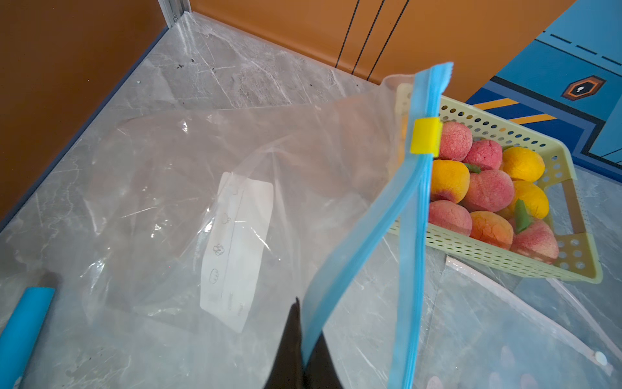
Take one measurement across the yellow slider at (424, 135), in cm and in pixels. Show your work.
Real size ≈ 1.0 cm
Edge pixels: (413, 134), (440, 138)
Apparent size = √((440 - 413)² + (138 - 134)²) = 27 px
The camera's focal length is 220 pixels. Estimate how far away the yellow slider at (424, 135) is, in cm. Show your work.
Depth = focal length × real size / apparent size = 220 × 1.0 / 27 = 8.1 cm
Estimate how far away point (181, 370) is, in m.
0.235
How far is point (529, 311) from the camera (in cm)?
32.6
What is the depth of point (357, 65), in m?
0.454
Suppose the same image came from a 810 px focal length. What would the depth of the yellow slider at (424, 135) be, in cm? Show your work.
Depth = focal length × real size / apparent size = 810 × 1.0 / 27 = 30.0 cm
